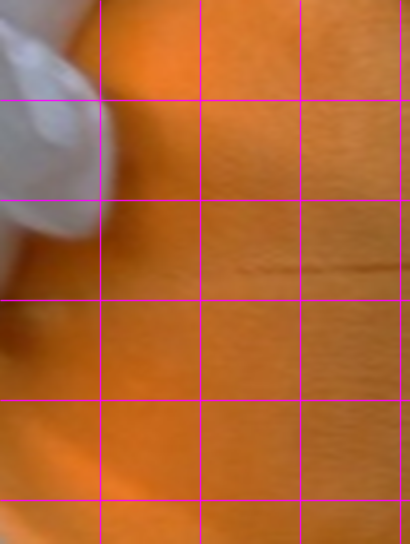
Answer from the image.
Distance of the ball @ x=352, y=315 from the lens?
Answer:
0.078m
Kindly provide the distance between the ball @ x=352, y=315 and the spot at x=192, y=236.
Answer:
0.020m
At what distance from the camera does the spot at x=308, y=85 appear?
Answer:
0.087m
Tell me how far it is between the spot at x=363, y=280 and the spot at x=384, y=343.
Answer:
0.006m
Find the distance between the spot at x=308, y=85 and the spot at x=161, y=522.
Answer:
0.045m
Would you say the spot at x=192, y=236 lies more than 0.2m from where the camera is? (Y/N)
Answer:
N
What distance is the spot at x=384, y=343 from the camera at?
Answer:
0.078m
